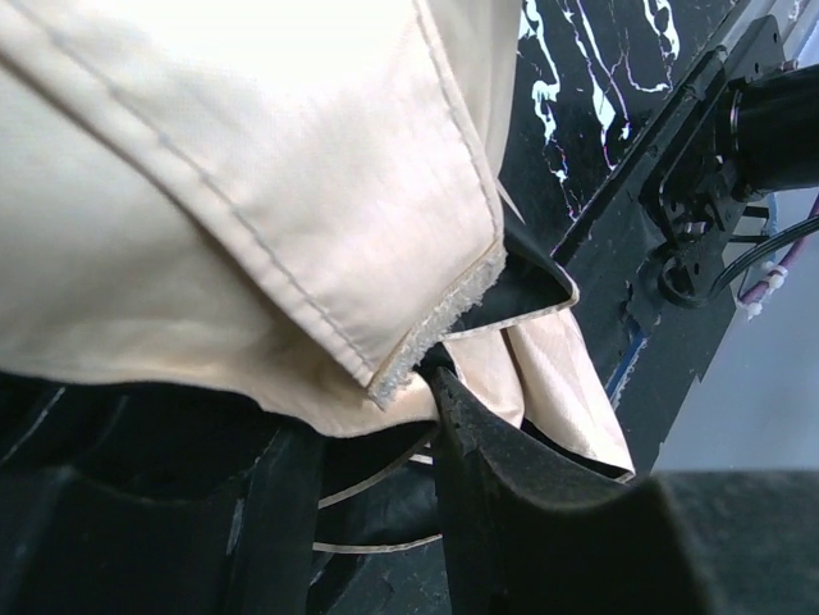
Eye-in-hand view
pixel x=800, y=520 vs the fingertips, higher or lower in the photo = lower
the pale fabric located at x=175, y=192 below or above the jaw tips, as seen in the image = above
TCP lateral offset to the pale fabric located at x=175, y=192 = 2.6 cm left
